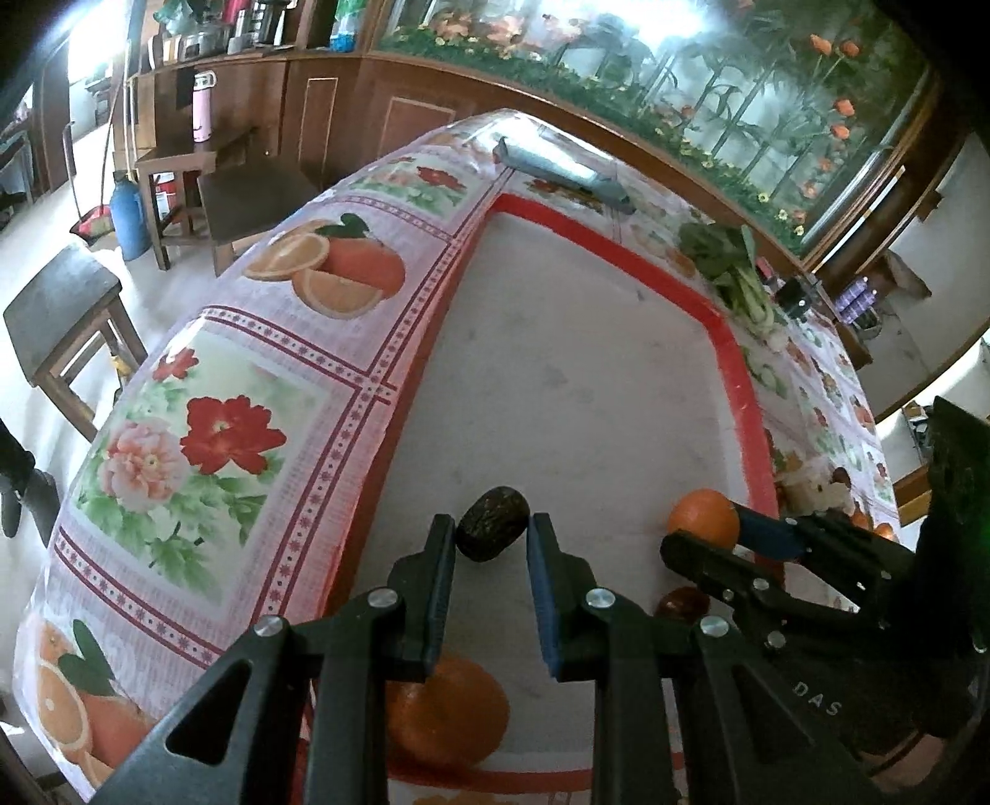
In camera coordinates, the dark fruit located at (494, 524) has a depth of 12 centimeters.
A ruler laid along the dark fruit located at (494, 524) would read about 3 centimeters.
The width of the dark fruit located at (494, 524) is 2 centimeters.
